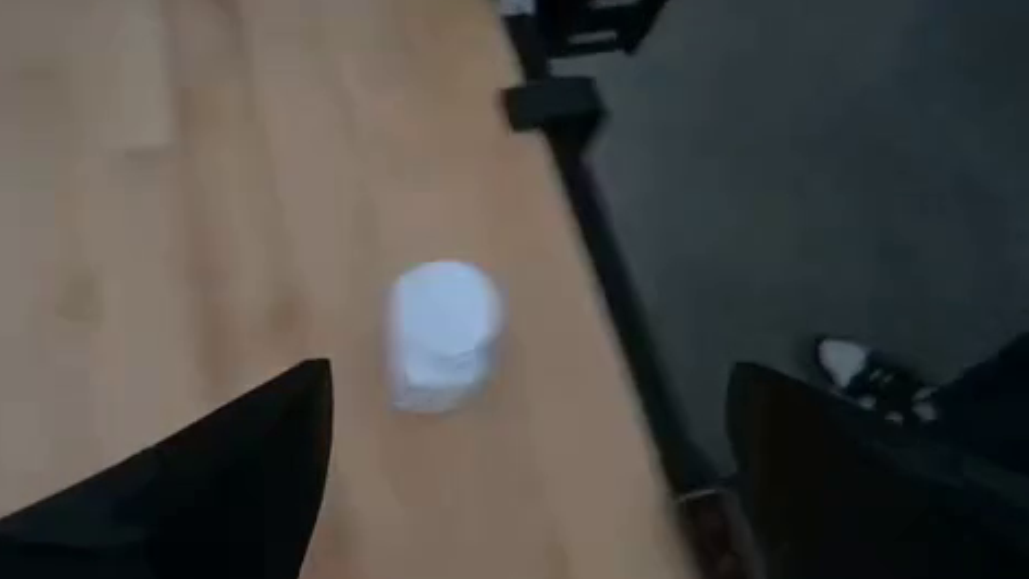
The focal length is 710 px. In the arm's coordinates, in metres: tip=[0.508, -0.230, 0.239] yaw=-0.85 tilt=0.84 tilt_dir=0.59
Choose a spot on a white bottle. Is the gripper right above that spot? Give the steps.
White bottle: pixel (442, 306)
Going straight down, the gripper lands at: (428, 560)
Error right in the image ≈ -0.005 m
Error up in the image ≈ 0.080 m
Image right, in the arm's axes = (cos(yaw), sin(yaw)) = (cos(-0.85), sin(-0.85)) = (0.660, -0.751)
Image up, in the arm's axes = (-sin(yaw), cos(yaw)) = (0.751, 0.660)
Move = error right × image right + error up × image up = -0.005 × (0.660, -0.751) + 0.080 × (0.751, 0.660) = (0.057, 0.057) m
New position = tip + move = (0.508, -0.230) + (0.057, 0.057) = (0.565, -0.173) m
Length of the move = √(0.057² + 0.057²) = 0.081 m
Lined up (within 0.02 m)? 0.081 ≥ 0.02, so no
